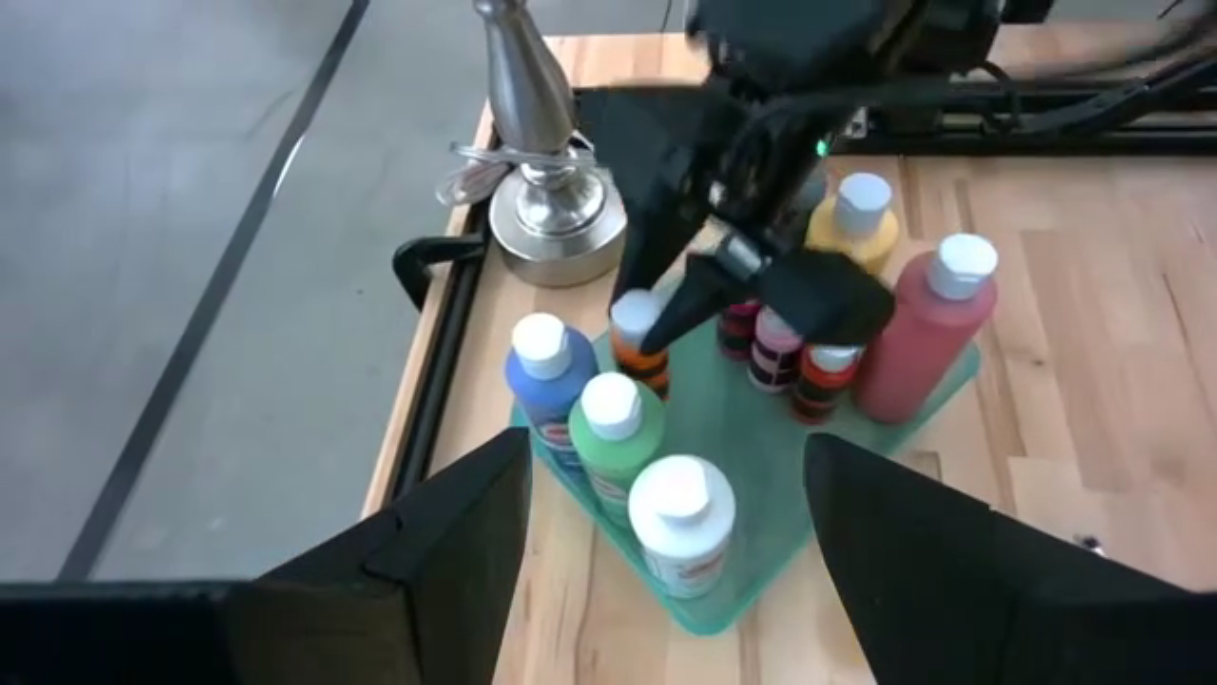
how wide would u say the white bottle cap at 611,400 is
2.7 centimetres.

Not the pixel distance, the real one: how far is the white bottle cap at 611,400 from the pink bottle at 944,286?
18.0 centimetres.

